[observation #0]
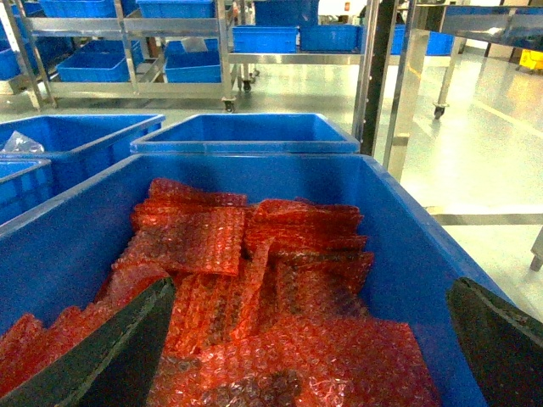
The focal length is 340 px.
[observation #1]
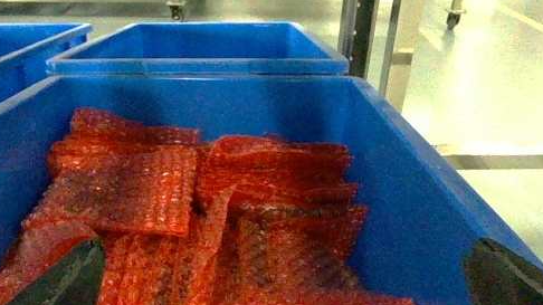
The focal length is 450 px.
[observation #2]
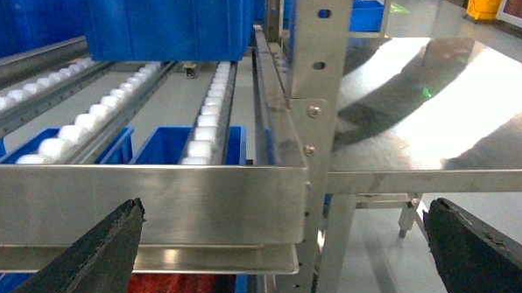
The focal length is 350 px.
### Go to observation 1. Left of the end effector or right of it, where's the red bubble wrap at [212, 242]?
Left, no doubt.

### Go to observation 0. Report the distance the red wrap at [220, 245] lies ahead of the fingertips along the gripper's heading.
23.2cm along the approach axis.

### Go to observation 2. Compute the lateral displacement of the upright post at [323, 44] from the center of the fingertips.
Approximately 5.4cm right.

